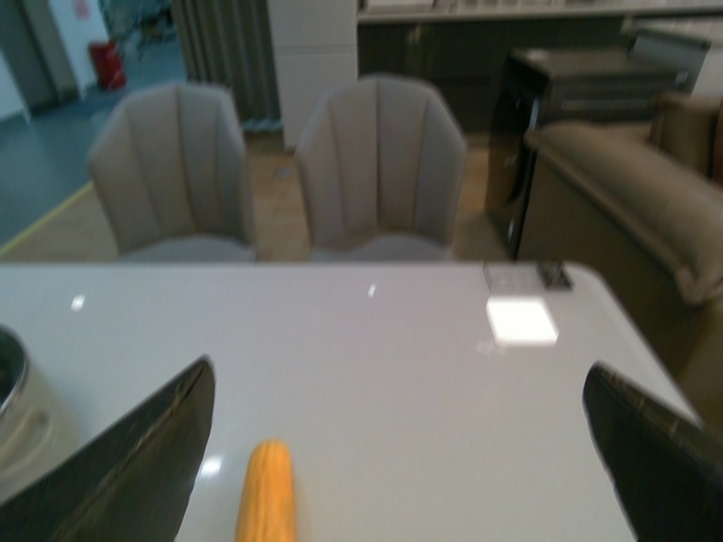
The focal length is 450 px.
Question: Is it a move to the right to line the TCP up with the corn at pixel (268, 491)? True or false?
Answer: false

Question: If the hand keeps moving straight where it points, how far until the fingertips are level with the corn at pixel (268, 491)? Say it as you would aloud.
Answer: seventeen centimetres

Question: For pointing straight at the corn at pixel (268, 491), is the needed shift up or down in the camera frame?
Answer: down

